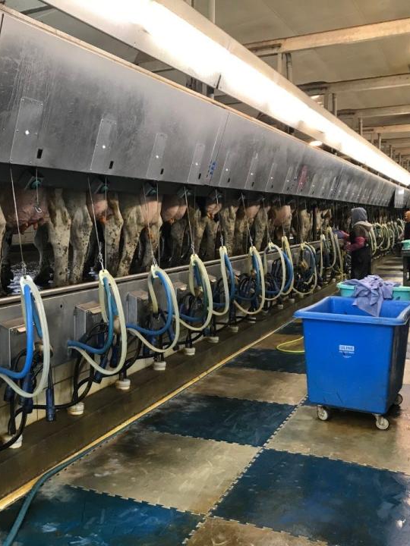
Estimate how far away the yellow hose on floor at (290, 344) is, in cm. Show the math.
Endpoints: (276, 347), (303, 345)
Real size ~ 29.7 cm
Apparent size = sqrt((303 - 276)**2 + (347 - 345)**2) = 27 px
Focal length ~ 580 px
Depth = focal length * real size / apparent size = 580 * 29.7 / 27 = 638.0 cm
